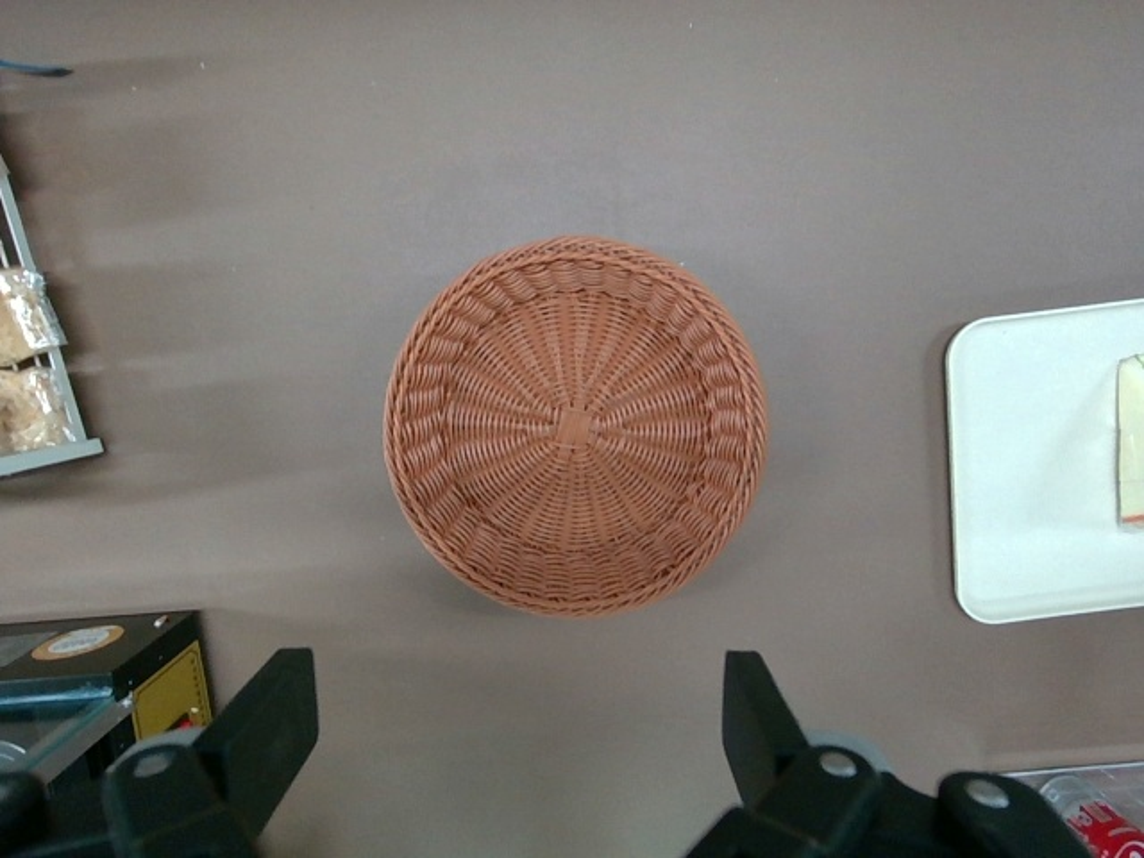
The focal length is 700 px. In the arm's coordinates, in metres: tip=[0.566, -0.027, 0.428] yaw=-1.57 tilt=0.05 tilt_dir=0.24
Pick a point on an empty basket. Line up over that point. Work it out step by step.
Empty basket: at (576, 426)
Spot straight below the gripper: (565, 443)
Gap right in the image ≈ 0.009 m
Gap up in the image ≈ 0.015 m
Image right, in the arm's axes = (cos(yaw), sin(yaw)) = (cos(-1.57), sin(-1.57)) = (0.001, -1.000)
Image up, in the arm's axes = (-sin(yaw), cos(yaw)) = (1.000, 0.001)
Move = gap right × image right + gap up × image up = 0.009 × (0.001, -1.000) + 0.015 × (1.000, 0.001) = (0.015, -0.009) m
Target = tip + move = (0.566, -0.027) + (0.015, -0.009) = (0.581, -0.036) m
Length of the move = √(0.015² + (-0.009)²) = 0.017 m
Lined up before moving (within 0.02 m)? 0.017 < 0.02, so yes
